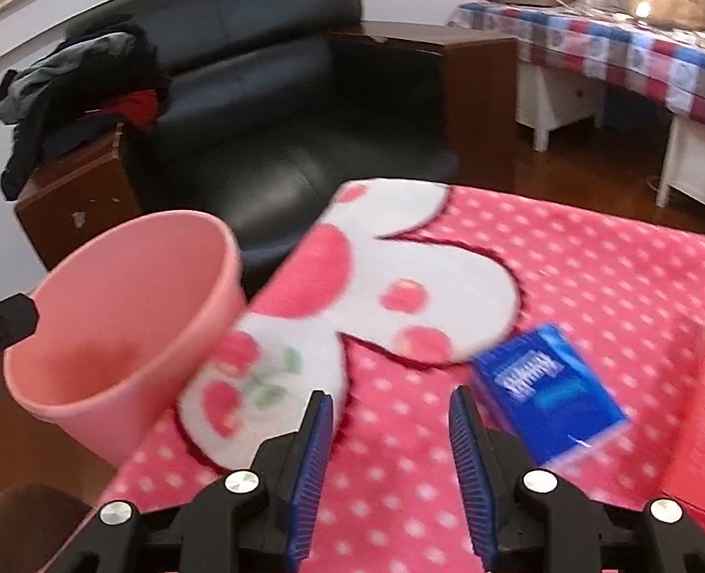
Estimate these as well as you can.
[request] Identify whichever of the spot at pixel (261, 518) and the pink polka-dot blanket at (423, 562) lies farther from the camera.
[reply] The pink polka-dot blanket at (423, 562).
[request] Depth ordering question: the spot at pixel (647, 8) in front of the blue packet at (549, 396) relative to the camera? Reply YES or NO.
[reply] NO.
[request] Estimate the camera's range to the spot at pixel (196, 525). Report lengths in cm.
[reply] 7 centimeters.
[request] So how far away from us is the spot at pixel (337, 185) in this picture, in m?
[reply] 0.73 meters.
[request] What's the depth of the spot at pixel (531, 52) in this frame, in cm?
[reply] 120 centimeters.
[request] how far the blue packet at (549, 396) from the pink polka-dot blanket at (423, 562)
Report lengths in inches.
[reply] 4 inches.
